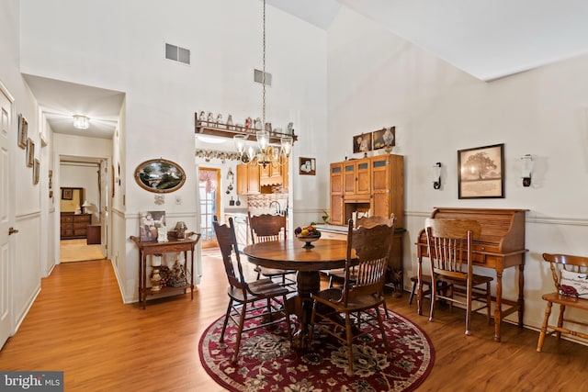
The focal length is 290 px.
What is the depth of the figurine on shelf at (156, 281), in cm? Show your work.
Opposite edges: (155, 268), (156, 291)
Real size ≈ 29.0 cm
Size in pixels = √((156 − 155)² + (291 − 268)²) = 23 px
Depth = focal length × real size ÷ size in pixels = 290 × 29.0 ÷ 23 = 365.7 cm
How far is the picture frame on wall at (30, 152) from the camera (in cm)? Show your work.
Opposite edges: (30, 138), (30, 167)
Real size ≈ 35.0 cm
Size in pixels = 167 − 138 = 29 px
Depth = focal length × real size ÷ size in pixels = 290 × 35.0 ÷ 29 = 350.0 cm
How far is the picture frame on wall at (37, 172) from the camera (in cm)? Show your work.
Opposite edges: (36, 159), (35, 185)
Real size ≈ 34.4 cm
Size in pixels = √((36 − 35)² + (185 − 159)²) = 26 px
Depth = focal length × real size ÷ size in pixels = 290 × 34.4 ÷ 26 = 383.7 cm
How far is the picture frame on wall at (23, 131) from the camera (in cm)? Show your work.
Opposite edges: (21, 114), (20, 148)
Real size ≈ 35.7 cm
Size in pixels = √((21 − 20)² + (148 − 114)²) = 34 px
Depth = focal length × real size ÷ size in pixels = 290 × 35.7 ÷ 34 = 304.5 cm
